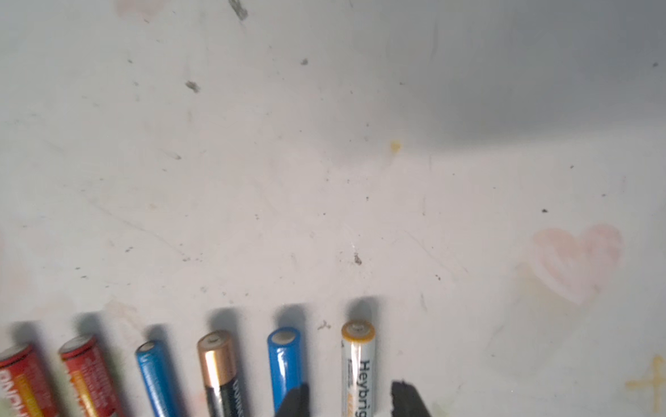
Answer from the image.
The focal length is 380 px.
> The spot at (x=651, y=64) is how far from the spot at (x=353, y=251)?
1: 25.3cm
2: 13.0cm
2
> How far is the spot at (x=564, y=402) beyond the spot at (x=212, y=126) as seen from the camera?
1: 3.8cm
2: 2.6cm
2
> depth from camera for the spot at (x=651, y=64)
1: 13.7cm
2: 9.1cm
3: 6.1cm
4: 4.0cm
1
> What's the camera depth reading for the spot at (x=353, y=251)?
1: 41.8cm
2: 26.0cm
3: 16.1cm
3
> Check whether the distance from the camera to the spot at (x=232, y=402) exceeds 8cm.
1: Yes
2: No
1
> Tell me the distance from the viewpoint to the spot at (x=142, y=62).
1: 14.4cm
2: 7.8cm
1
